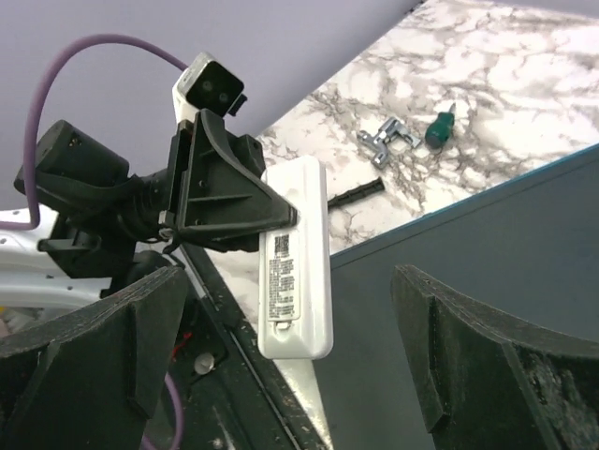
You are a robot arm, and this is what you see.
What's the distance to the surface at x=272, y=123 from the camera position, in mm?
787 mm, roughly.

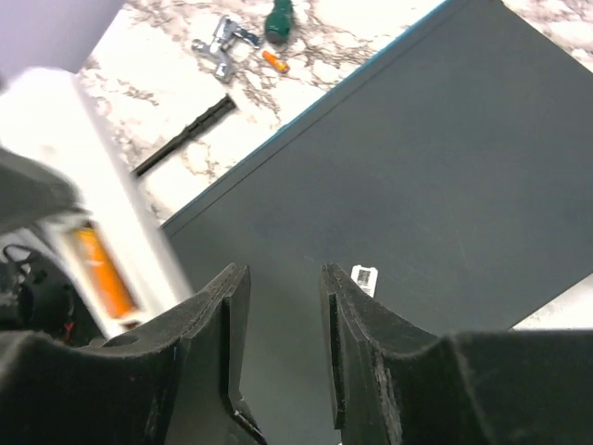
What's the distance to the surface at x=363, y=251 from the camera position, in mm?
350 mm, roughly.

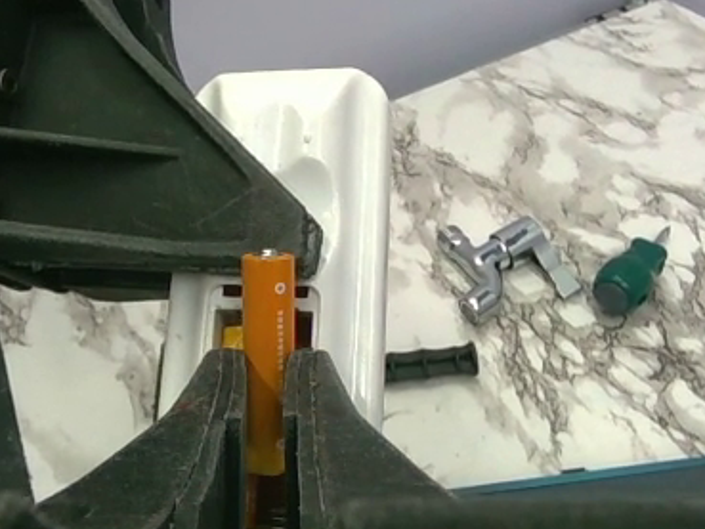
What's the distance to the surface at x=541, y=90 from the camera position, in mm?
691 mm, roughly.

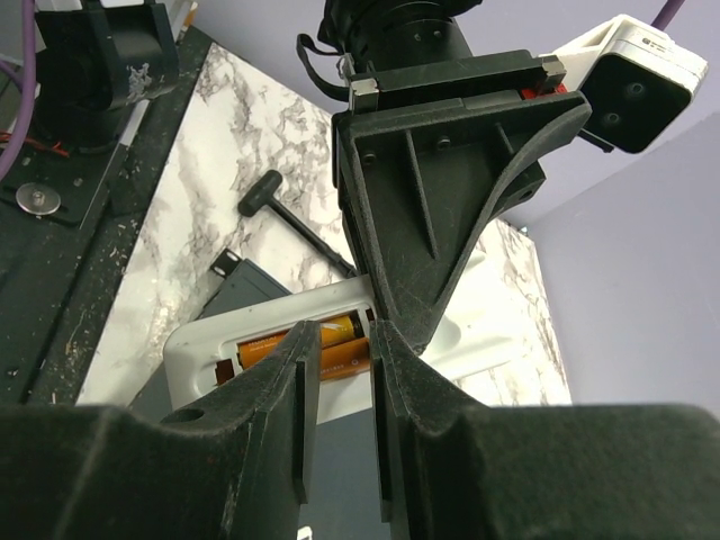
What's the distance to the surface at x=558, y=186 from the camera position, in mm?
871 mm, roughly.

